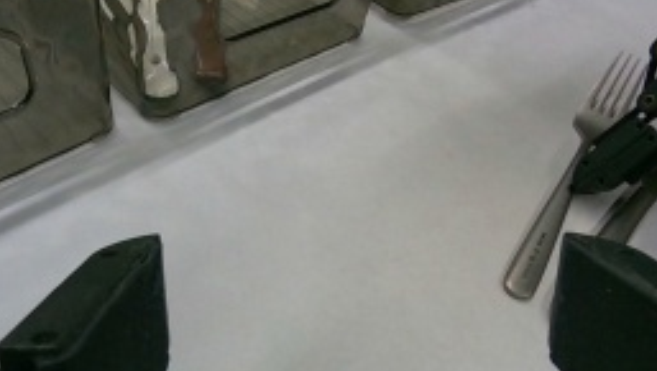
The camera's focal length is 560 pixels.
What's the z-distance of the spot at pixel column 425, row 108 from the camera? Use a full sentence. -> Measured from the camera, the spot at pixel column 425, row 108 is 30.4 cm away.
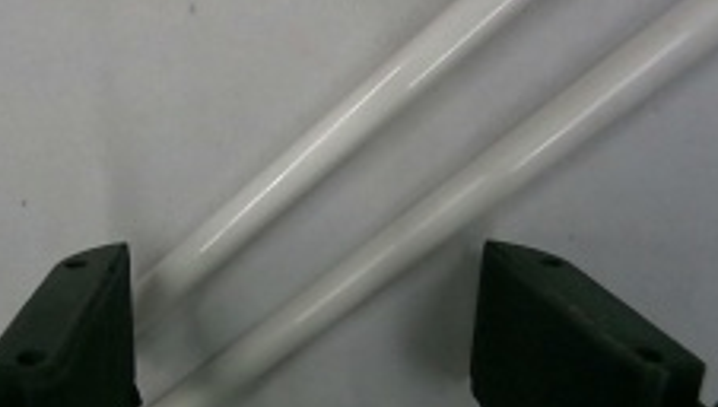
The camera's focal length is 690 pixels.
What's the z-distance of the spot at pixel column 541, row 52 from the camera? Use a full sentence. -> Measured from the camera, the spot at pixel column 541, row 52 is 10.8 cm away.
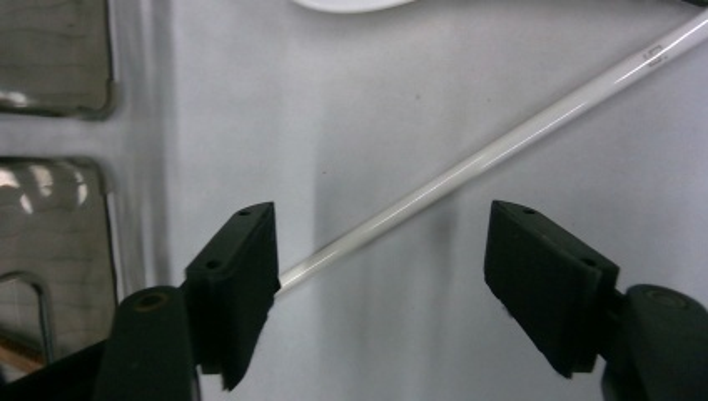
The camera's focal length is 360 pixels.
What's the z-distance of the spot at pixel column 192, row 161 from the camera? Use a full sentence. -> Measured from the camera, the spot at pixel column 192, row 161 is 13.4 cm away.
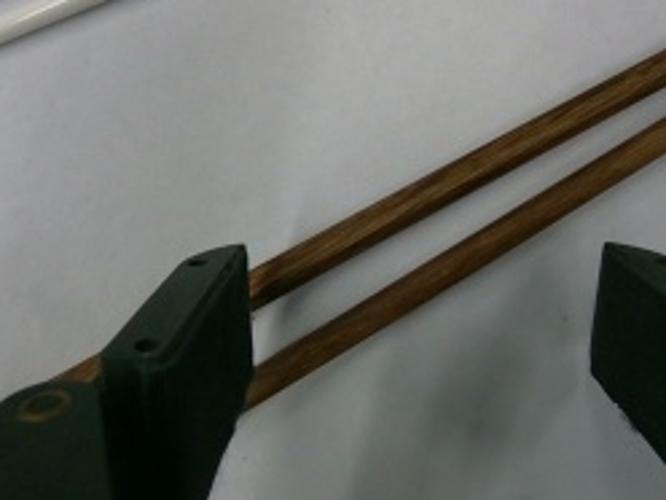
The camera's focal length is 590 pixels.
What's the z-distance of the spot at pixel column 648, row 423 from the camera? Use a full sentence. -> Measured from the camera, the spot at pixel column 648, row 423 is 7.8 cm away.
